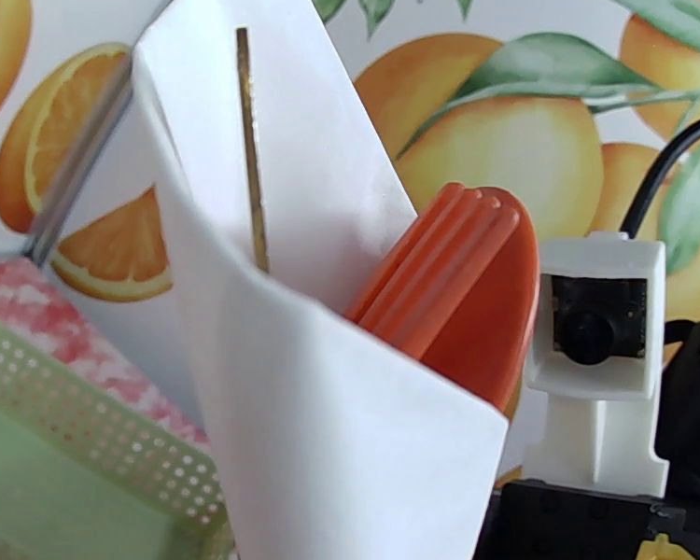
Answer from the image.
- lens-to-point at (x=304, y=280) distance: 3 inches.
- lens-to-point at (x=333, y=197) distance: 3 inches.
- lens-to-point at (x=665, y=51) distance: 24 inches.
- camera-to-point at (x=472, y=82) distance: 27 inches.
